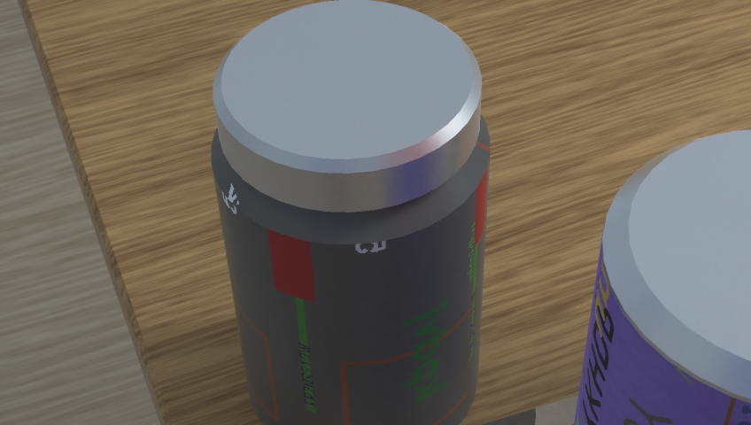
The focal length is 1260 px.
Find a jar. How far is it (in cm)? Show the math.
Location: (354, 214)
Endpoints: (220, 212), (486, 212)
Apparent span = 486 - 220 = 266 px
Real span ~ 6.0 cm
Distance = focal length * real span / apparent span = 1260 * 6.0 / 266 = 28.4 cm
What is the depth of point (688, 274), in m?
0.209
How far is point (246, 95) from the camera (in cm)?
26.5
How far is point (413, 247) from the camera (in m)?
0.266
